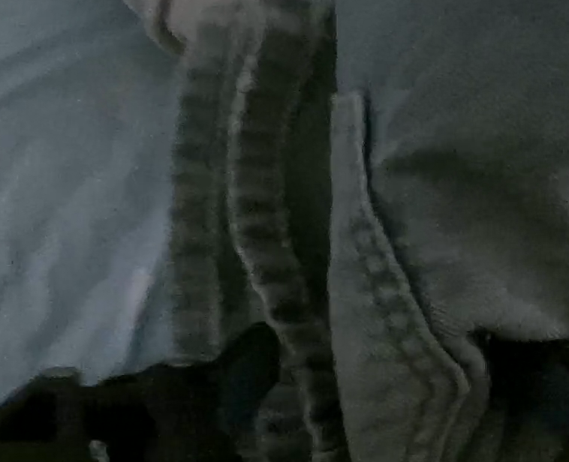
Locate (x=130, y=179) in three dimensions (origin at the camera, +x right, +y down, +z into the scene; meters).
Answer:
(-0.085, -0.027, 0.298)

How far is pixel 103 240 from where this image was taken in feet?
0.94

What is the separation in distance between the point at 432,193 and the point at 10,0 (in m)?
0.31

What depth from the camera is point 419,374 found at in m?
0.10

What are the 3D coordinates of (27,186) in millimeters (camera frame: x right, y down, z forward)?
(-142, -22, 281)

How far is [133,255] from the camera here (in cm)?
28.6

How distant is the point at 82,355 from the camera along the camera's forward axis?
0.882ft

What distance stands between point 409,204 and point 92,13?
277 millimetres

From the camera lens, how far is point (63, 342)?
0.881ft

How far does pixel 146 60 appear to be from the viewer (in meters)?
0.32

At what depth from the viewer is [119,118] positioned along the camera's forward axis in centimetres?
30.4

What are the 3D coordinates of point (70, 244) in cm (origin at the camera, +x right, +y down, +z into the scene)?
(-11.4, 0.8, 28.0)

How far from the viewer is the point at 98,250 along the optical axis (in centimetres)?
28.3

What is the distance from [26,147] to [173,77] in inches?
3.74

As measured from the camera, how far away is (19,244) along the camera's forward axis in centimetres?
27.4

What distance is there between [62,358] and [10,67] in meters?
0.17
